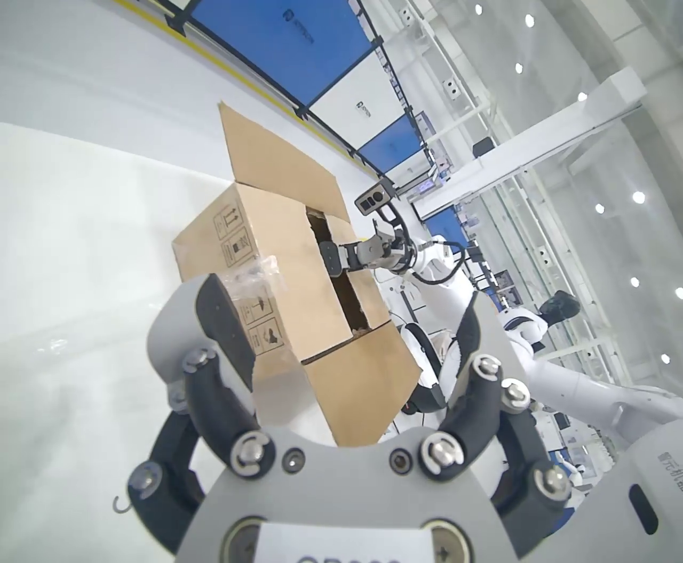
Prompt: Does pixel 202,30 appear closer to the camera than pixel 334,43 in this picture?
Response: Yes

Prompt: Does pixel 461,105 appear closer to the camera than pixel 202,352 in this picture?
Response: No

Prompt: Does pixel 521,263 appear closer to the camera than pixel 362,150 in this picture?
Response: No

